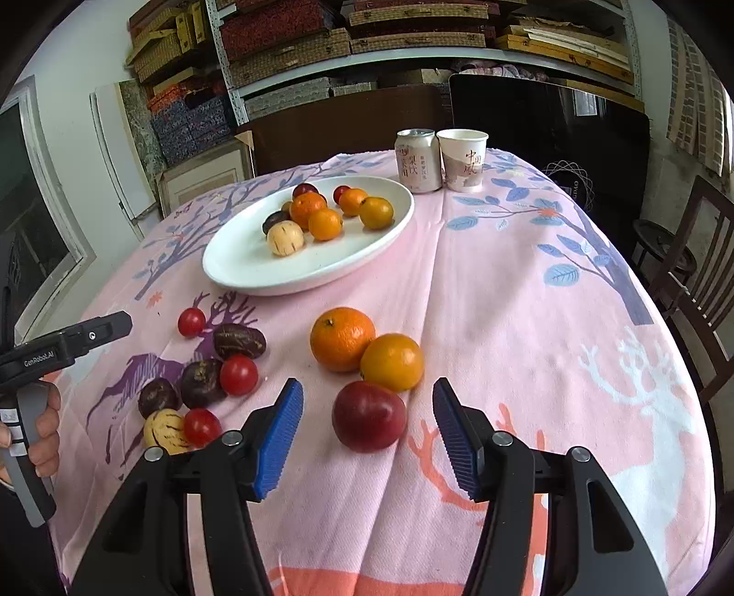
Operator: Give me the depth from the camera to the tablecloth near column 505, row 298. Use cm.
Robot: approx. 20.8 cm
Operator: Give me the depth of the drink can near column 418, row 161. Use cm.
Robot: approx. 34.3 cm
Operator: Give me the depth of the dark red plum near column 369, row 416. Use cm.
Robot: approx. 13.3 cm
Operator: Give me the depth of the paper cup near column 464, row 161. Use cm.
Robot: approx. 32.3 cm
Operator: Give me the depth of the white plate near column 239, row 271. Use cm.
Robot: approx. 29.8 cm
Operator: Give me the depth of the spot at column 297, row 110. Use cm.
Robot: approx. 93.7 cm
